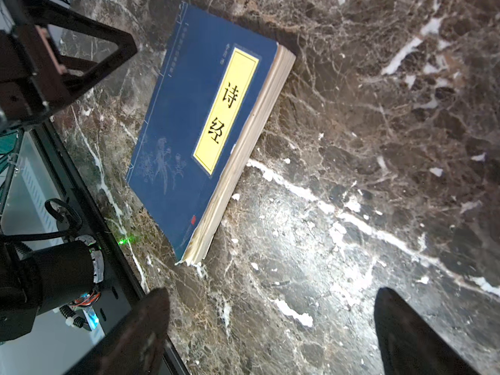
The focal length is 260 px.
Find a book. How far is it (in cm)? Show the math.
Location: (199, 126)
Opposite edges: (155, 221), (240, 27)
Span in pixels = sqrt((240 - 155)**2 + (221 - 27)**2) = 212 px
Actual span ~ 18.3 cm
Distance from the camera = focal length * actual span / span in pixels = 260 * 18.3 / 212 = 22.4 cm
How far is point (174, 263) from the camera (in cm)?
25.7
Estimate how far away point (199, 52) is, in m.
0.222
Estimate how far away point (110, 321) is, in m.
0.297
